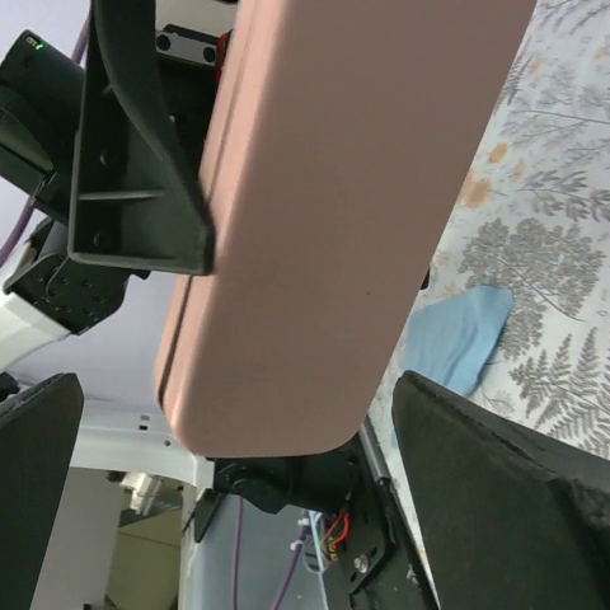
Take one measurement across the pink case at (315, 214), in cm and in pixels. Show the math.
Physical size ≈ 7.1 cm
Edge pixels: (204, 186), (437, 245)
Size in the image = sqrt((437 - 204)^2 + (245 - 186)^2) = 240 px
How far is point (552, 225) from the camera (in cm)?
40.3
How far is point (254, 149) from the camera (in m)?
0.135
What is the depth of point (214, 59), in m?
0.228
